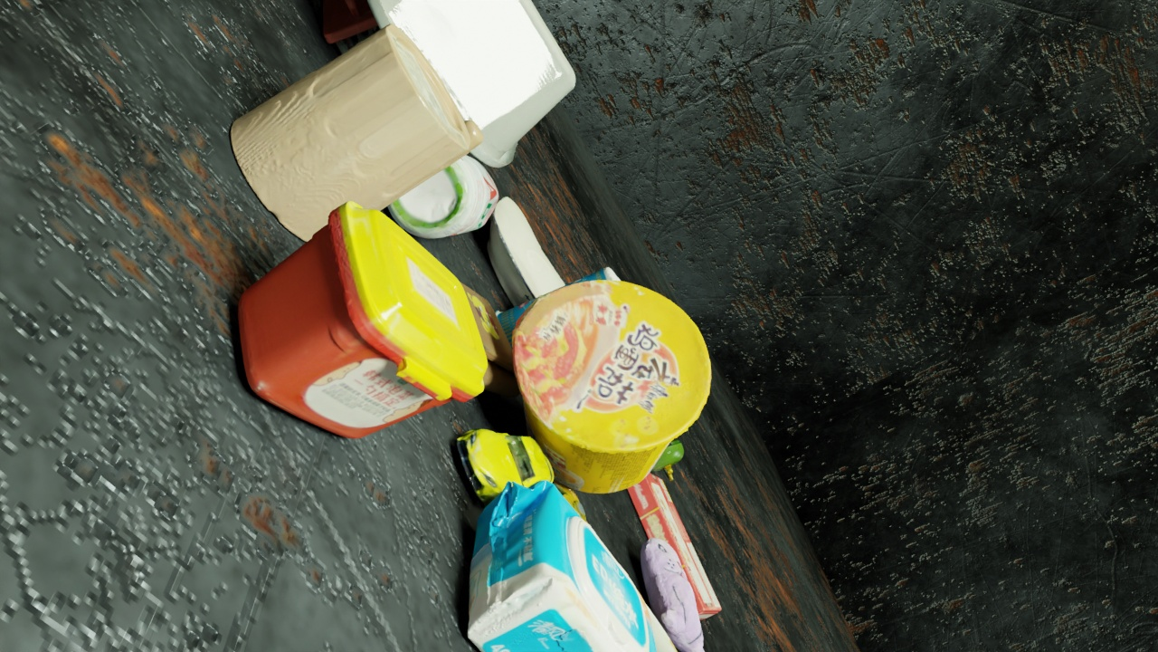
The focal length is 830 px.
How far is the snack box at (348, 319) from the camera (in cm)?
37.2
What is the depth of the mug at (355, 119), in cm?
48.6
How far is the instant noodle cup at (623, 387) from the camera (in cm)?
61.0
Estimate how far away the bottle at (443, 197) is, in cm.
69.2
